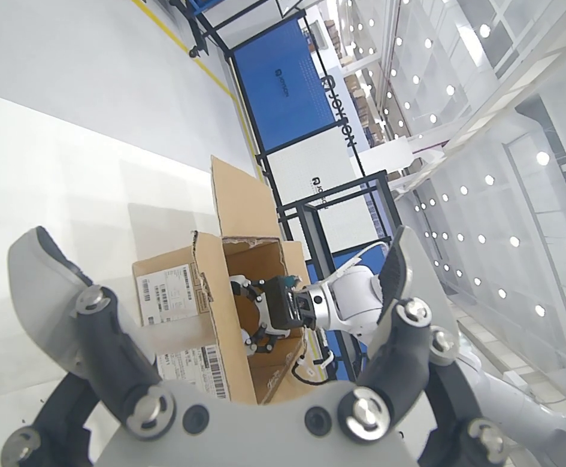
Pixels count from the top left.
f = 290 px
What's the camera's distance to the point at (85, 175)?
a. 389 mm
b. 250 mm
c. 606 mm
a
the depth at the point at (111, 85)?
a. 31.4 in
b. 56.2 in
b
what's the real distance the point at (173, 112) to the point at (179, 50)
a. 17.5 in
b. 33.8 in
b
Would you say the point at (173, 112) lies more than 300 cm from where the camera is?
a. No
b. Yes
a
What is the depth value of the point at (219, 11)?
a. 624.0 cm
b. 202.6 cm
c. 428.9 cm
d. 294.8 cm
d
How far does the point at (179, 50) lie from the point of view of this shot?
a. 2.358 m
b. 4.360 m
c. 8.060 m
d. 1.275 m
a
